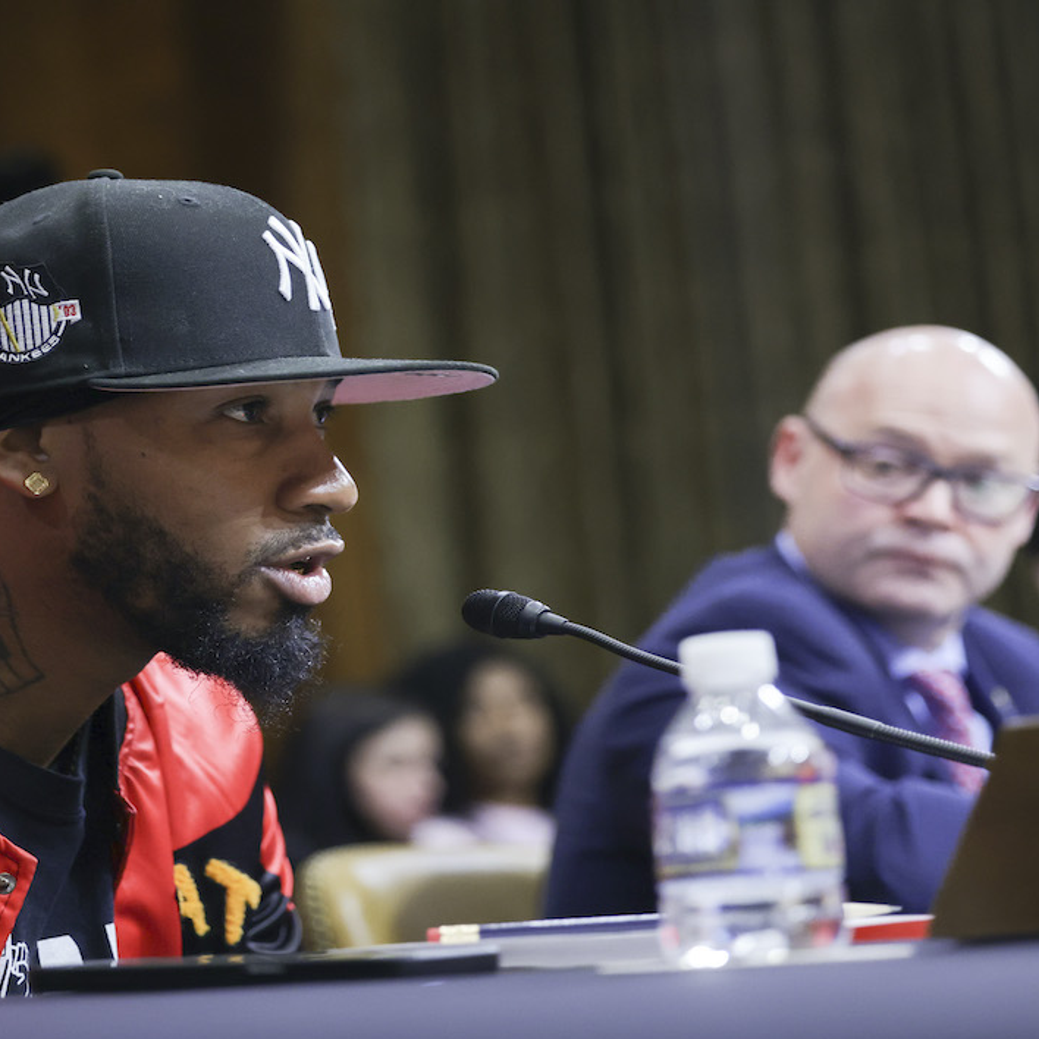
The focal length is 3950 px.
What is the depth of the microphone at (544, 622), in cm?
244.5
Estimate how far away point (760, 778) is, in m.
1.798
